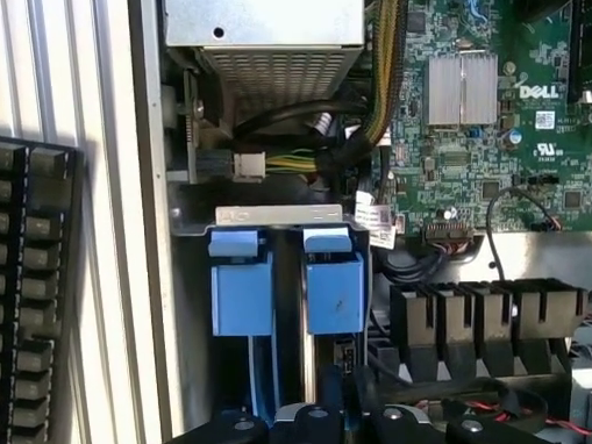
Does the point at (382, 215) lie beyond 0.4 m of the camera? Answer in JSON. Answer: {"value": false}
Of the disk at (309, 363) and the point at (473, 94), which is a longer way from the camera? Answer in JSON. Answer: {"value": "point at (473, 94)"}
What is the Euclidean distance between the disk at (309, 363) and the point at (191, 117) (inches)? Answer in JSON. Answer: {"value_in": 4.0}
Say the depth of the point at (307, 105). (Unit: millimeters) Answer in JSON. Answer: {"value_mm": 213}
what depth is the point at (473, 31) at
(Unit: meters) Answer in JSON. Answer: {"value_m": 0.292}
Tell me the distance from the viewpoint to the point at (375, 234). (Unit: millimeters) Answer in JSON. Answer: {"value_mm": 245}
